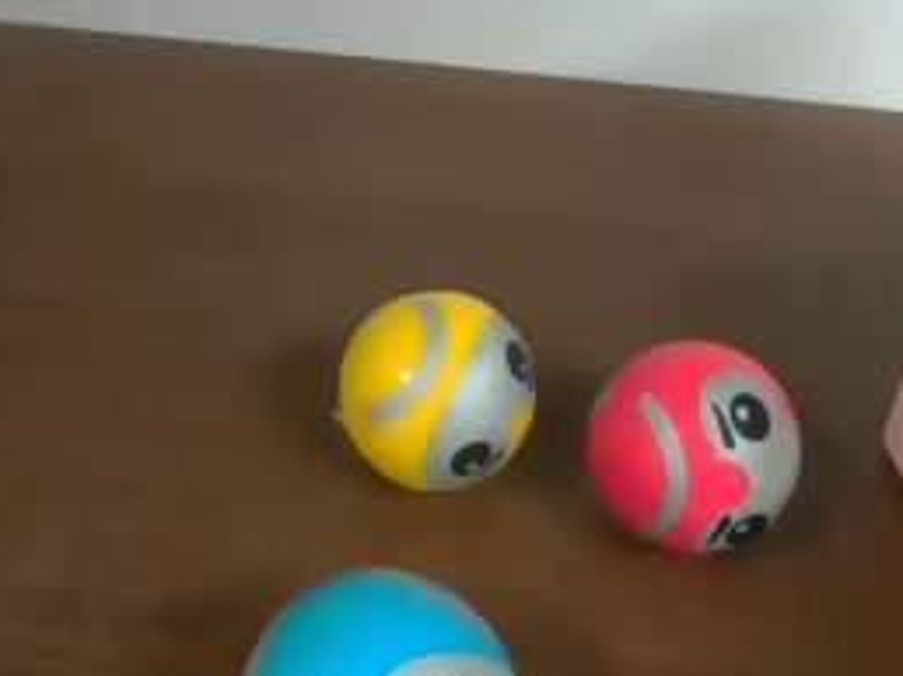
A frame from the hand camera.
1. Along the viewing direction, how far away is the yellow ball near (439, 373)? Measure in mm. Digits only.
321
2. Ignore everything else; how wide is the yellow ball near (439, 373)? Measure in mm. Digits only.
56
